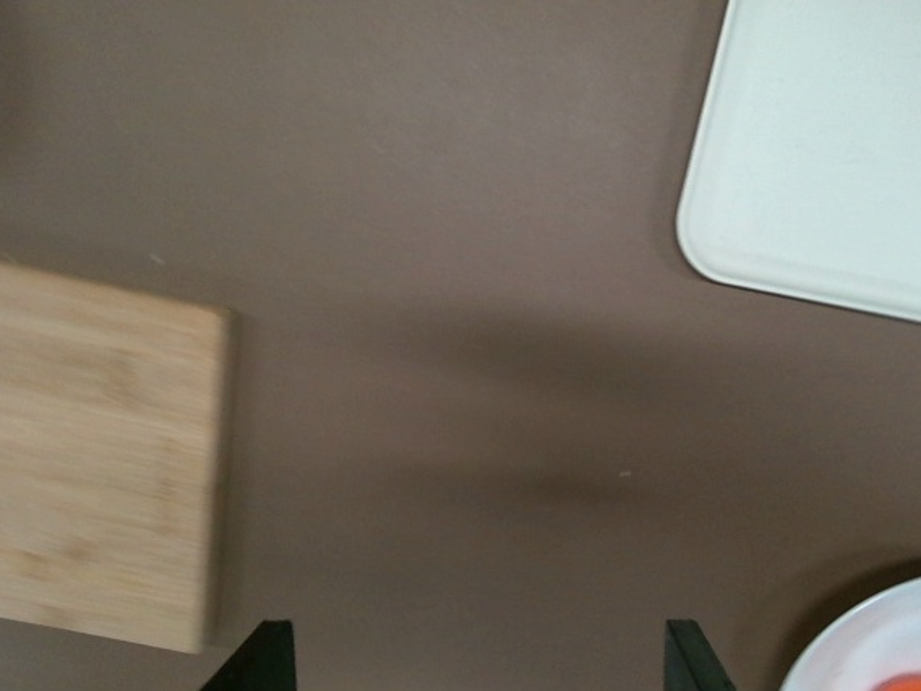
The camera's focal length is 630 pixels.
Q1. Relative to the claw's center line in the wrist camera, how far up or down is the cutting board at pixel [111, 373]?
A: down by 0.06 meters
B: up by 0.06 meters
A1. B

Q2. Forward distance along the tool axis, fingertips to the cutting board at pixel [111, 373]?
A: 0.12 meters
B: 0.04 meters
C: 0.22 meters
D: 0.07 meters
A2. C

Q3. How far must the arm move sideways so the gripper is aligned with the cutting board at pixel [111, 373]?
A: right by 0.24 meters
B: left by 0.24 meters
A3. B

